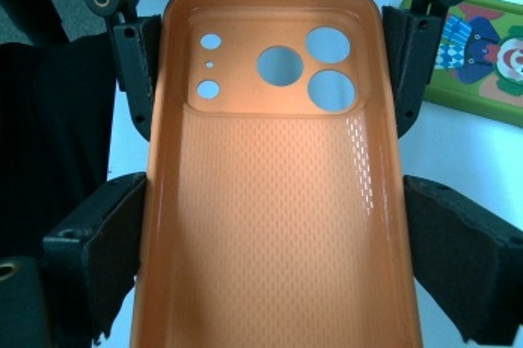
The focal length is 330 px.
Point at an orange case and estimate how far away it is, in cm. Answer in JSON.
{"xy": [276, 256], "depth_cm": 8.5}
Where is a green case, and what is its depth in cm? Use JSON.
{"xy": [496, 73], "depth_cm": 18.5}
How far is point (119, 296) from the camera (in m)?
0.071
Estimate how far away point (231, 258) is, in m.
0.085
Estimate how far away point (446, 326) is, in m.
0.158
